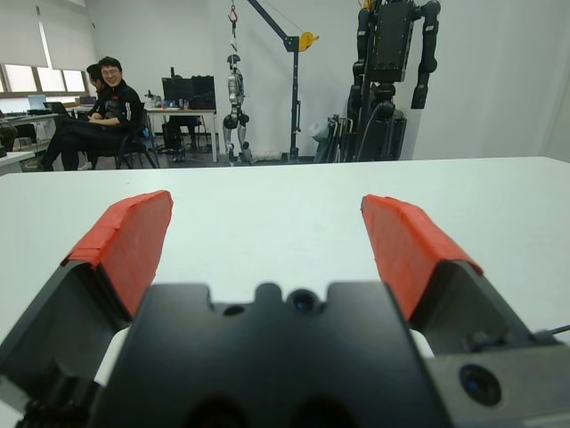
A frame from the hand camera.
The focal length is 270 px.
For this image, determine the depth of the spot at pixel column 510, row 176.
24.0in.
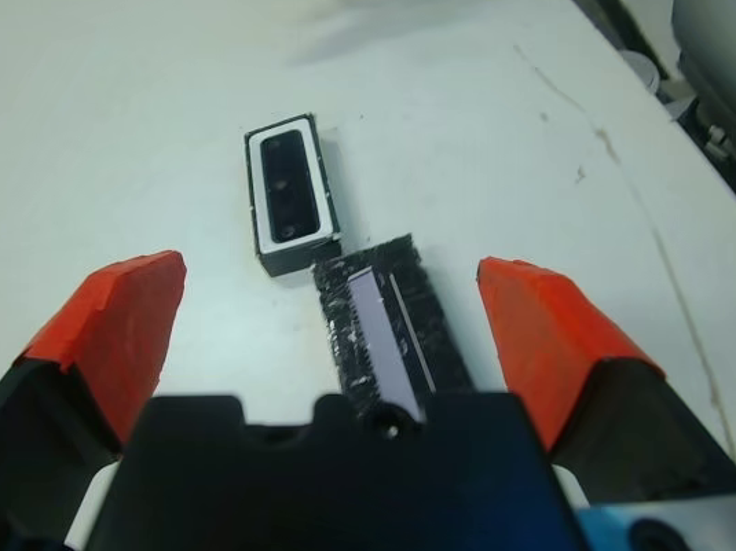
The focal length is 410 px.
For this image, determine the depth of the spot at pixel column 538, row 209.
9.3in.
